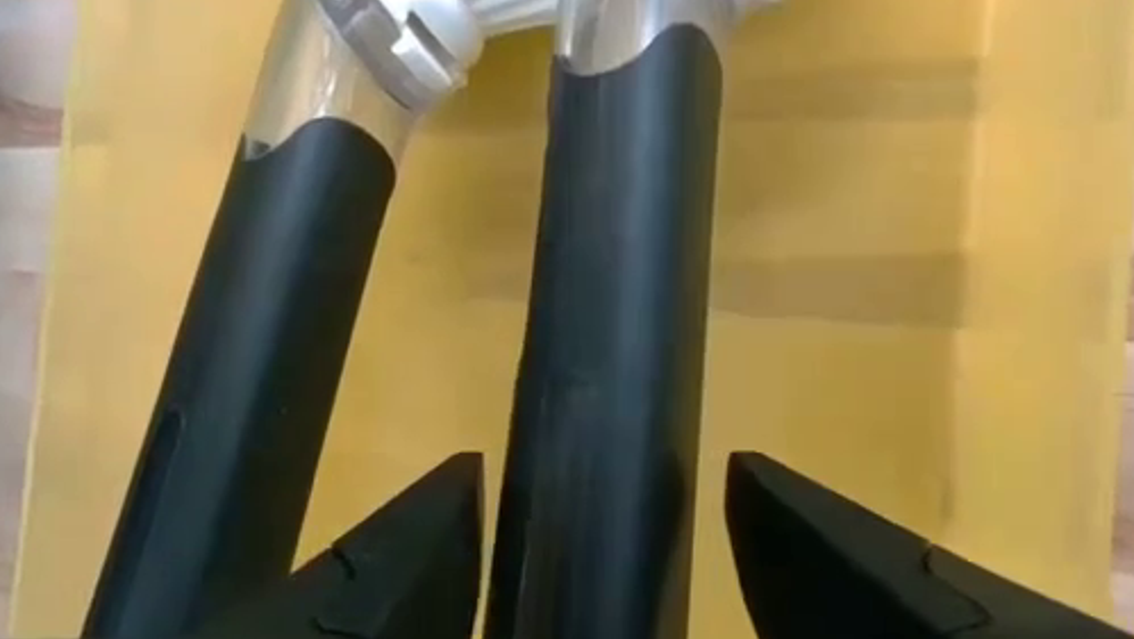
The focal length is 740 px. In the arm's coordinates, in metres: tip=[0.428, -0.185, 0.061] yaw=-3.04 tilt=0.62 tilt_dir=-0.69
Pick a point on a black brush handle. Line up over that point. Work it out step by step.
Black brush handle: at (605, 285)
Spot straight below the gripper: (619, 477)
Offset right in the image: about -0.002 m
Offset up in the image: about 0.028 m
Image right, in the arm's axes = (cos(yaw), sin(yaw)) = (cos(-3.04), sin(-3.04)) = (-0.995, -0.101)
Image up, in the arm's axes = (-sin(yaw), cos(yaw)) = (0.101, -0.995)
Move = offset right * image right + offset up * image up = -0.002 * (-0.995, -0.101) + 0.028 * (0.101, -0.995) = (0.005, -0.028) m
Target = tip + move = (0.428, -0.185) + (0.005, -0.028) = (0.433, -0.213) m
Length of the move = sqrt(0.005^2 + (-0.028)^2) = 0.028 m
Lined up before moving (within 0.02 m)? 0.028 >= 0.02, so no
